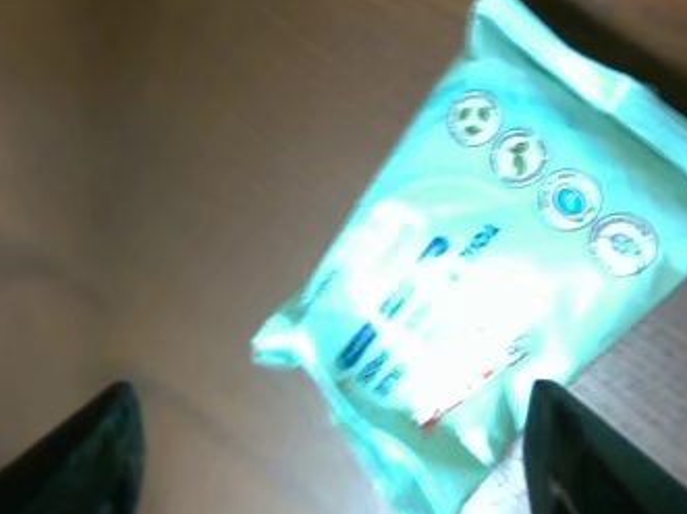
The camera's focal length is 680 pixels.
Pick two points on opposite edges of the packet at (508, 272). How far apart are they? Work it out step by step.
True span: about 12.1 cm
Edges: (369, 462), (646, 87)
Span in pixels = sqrt((646 - 369)^2 + (462 - 87)^2) = 466 px
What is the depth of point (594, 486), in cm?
6.9
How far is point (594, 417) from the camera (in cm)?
8.1
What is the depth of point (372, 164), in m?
0.214
